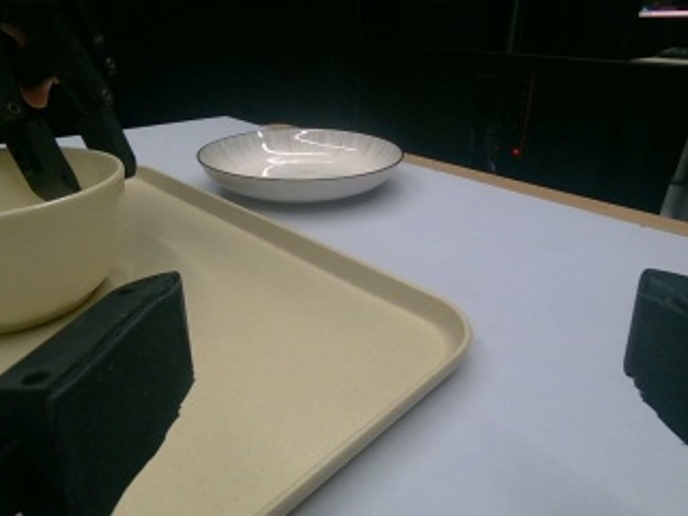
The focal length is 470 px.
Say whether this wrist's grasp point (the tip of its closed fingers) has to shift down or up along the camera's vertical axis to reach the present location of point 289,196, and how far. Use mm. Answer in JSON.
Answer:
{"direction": "up", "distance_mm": 53}

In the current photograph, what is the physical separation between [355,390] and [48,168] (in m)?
0.189

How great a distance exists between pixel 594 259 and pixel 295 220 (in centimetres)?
21.2

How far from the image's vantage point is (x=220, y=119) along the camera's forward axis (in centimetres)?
68.9

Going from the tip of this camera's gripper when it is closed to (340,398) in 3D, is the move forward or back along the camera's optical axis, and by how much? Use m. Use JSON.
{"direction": "forward", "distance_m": 0.075}

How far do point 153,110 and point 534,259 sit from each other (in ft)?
2.620

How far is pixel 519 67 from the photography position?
2.629 ft

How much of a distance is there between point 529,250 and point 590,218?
9.6 cm

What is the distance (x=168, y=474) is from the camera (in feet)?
0.514

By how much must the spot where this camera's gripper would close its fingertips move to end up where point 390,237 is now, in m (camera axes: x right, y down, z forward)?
(0.019, -0.021, 0.220)

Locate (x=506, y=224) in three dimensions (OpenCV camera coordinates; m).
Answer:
(0.126, -0.026, 0.357)

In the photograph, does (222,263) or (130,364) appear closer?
(130,364)

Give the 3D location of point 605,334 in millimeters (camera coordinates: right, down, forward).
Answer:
(132, 39, 230)

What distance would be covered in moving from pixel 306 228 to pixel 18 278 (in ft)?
0.590

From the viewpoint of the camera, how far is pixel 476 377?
20.2cm

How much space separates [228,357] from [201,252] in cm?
10.9

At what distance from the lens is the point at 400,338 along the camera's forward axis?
8.73 inches

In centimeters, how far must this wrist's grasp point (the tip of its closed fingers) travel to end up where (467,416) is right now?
9.6

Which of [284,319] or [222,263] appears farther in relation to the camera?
[222,263]

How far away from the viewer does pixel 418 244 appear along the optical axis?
32.3 centimetres

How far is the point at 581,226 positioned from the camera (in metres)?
0.353

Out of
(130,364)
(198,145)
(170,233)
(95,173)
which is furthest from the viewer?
(198,145)

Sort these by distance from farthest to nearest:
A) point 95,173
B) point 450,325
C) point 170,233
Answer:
point 170,233 > point 95,173 > point 450,325

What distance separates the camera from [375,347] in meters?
0.216

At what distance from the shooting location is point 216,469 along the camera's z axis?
6.23 inches

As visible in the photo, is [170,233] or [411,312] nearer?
[411,312]

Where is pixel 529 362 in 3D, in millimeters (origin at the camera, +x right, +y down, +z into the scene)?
(85, 48, 210)
